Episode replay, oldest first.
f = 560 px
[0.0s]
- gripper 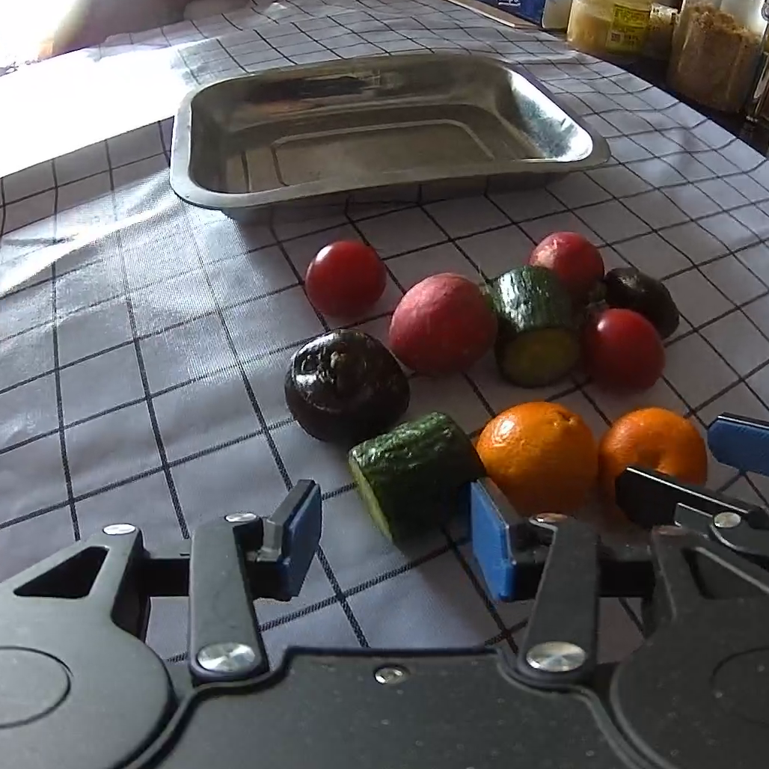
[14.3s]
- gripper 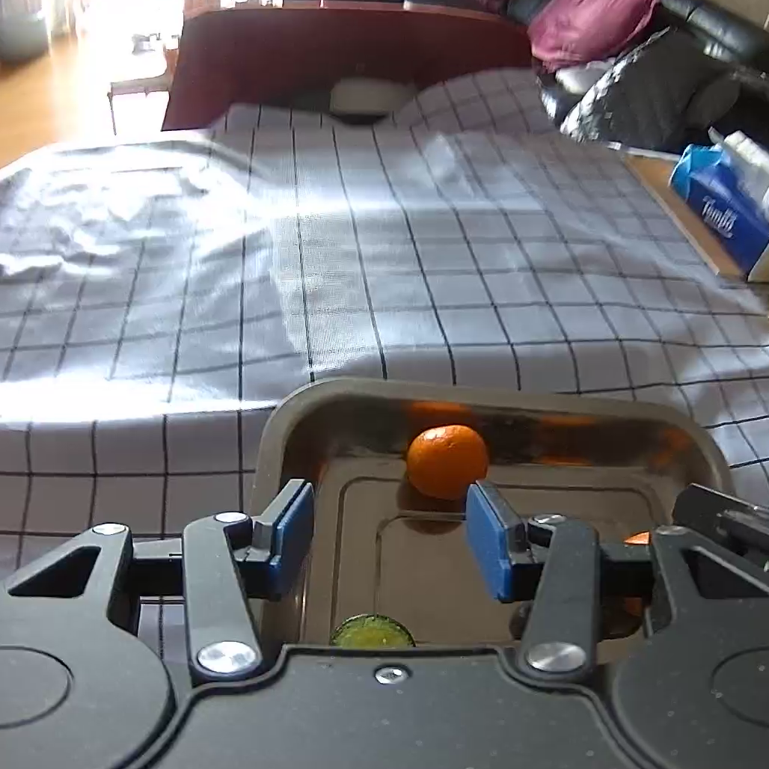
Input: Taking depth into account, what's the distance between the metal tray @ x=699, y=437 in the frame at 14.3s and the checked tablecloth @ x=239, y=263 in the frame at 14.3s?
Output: Approx. 31.7 cm
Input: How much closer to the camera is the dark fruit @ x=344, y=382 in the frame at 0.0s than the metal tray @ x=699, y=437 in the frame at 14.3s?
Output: 9.9 cm
